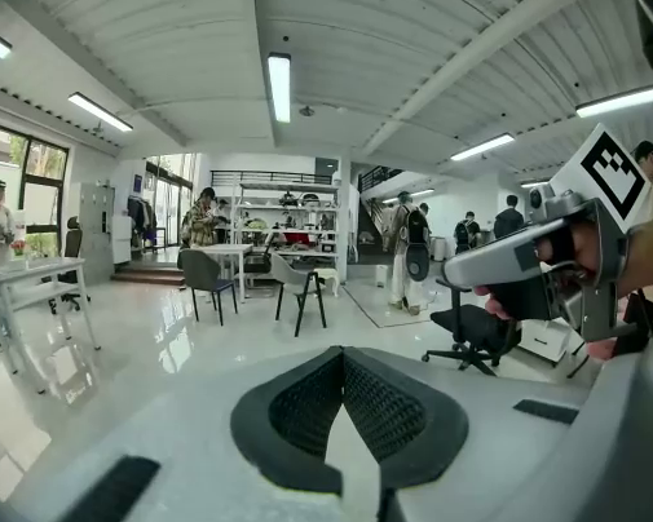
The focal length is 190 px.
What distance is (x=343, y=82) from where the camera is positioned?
6.108ft

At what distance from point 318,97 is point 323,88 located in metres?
0.207

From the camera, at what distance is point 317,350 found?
63.97 inches

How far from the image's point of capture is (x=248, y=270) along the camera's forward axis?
2.898m

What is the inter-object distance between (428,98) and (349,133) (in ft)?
5.809

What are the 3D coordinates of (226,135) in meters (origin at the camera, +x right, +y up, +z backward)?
(-1.989, 2.442, -3.207)

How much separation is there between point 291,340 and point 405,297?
63.56 inches

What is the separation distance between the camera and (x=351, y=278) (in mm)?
4240

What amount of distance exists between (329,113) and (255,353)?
3344 millimetres

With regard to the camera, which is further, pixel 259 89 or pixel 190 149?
pixel 190 149

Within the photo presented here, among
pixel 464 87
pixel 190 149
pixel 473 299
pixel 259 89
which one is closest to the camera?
pixel 464 87

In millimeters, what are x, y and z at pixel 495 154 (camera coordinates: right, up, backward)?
(3469, 2183, -2865)

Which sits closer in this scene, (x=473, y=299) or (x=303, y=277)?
(x=303, y=277)

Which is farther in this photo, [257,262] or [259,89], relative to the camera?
[257,262]

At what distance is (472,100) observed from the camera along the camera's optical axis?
1697 mm

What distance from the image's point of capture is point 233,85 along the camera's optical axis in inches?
72.56

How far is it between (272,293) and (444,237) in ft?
16.713

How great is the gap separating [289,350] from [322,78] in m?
2.996

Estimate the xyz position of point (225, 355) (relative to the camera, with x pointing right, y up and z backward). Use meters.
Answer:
(-0.830, -0.783, -1.443)

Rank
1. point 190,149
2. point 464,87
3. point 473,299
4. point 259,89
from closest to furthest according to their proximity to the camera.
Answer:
1. point 464,87
2. point 259,89
3. point 473,299
4. point 190,149

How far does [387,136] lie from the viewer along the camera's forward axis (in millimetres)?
2948

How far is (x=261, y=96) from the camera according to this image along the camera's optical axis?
83.35 inches

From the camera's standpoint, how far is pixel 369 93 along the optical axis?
204.7cm
